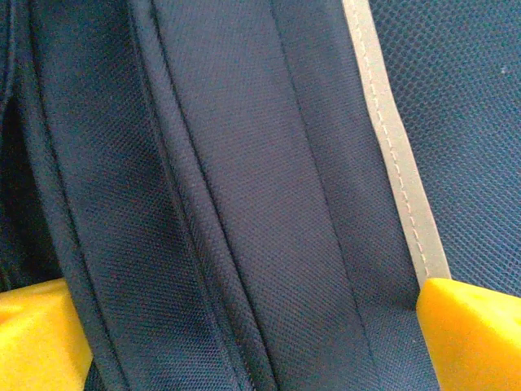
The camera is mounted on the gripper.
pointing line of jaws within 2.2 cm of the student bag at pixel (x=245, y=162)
No
